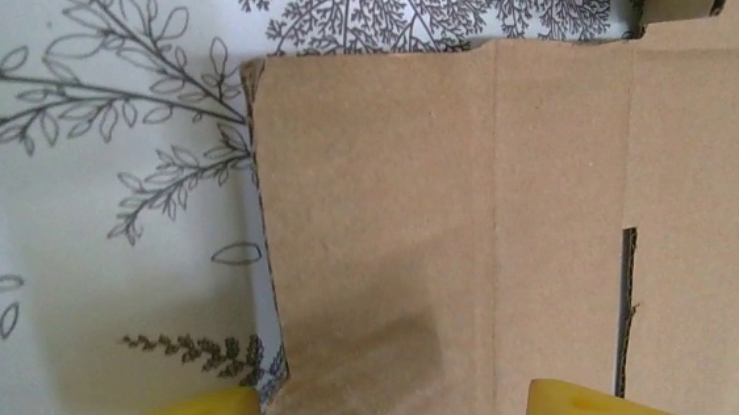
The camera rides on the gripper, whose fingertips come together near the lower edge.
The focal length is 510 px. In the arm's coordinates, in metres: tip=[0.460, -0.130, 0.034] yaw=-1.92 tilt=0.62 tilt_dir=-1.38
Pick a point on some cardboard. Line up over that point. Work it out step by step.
Cardboard: at (451, 196)
Where the gripper would land: (362, 383)
Offset right in the picture: about 0.022 m
Offset up in the picture: about 0.037 m
Picture right, in the arm's axes = (cos(yaw), sin(yaw)) = (cos(-1.92), sin(-1.92)) = (-0.342, -0.940)
Picture up, in the arm's axes = (-sin(yaw), cos(yaw)) = (0.940, -0.342)
Move = offset right * picture right + offset up * picture up = 0.022 * (-0.342, -0.940) + 0.037 * (0.940, -0.342) = (0.027, -0.033) m
Target = tip + move = (0.460, -0.130) + (0.027, -0.033) = (0.487, -0.163) m
Distance to move = sqrt(0.027^2 + (-0.033)^2) = 0.043 m
Lined up to begin with (within 0.02 m)? 0.043 >= 0.02, so no
